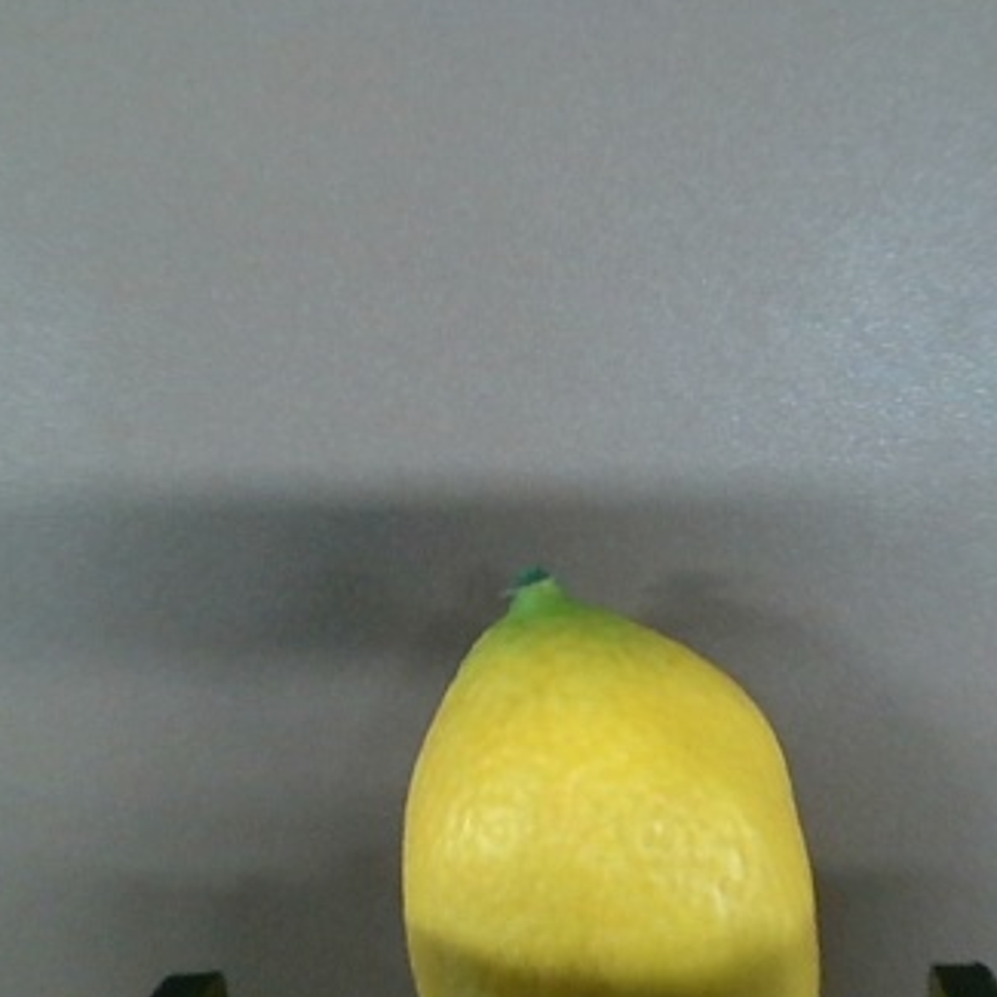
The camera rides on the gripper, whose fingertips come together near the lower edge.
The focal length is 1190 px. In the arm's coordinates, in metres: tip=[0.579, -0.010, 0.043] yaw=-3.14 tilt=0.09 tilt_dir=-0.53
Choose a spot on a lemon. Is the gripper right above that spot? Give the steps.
Lemon: at (605, 885)
Where the gripper would land: (582, 986)
Gap right in the picture: about 0.004 m
Gap up in the picture: about 0.018 m
Picture right, in the arm's axes = (cos(yaw), sin(yaw)) = (cos(-3.14), sin(-3.14)) = (-1.000, -0.002)
Picture up, in the arm's axes = (-sin(yaw), cos(yaw)) = (0.002, -1.000)
Move = gap right * picture right + gap up * picture up = 0.004 * (-1.000, -0.002) + 0.018 * (0.002, -1.000) = (-0.004, -0.018) m
Goal = tip + move = (0.579, -0.010) + (-0.004, -0.018) = (0.575, -0.028) m
Distance to move = sqrt((-0.004)^2 + (-0.018)^2) = 0.018 m
Lined up (within 0.02 m)? 0.018 < 0.02, so yes
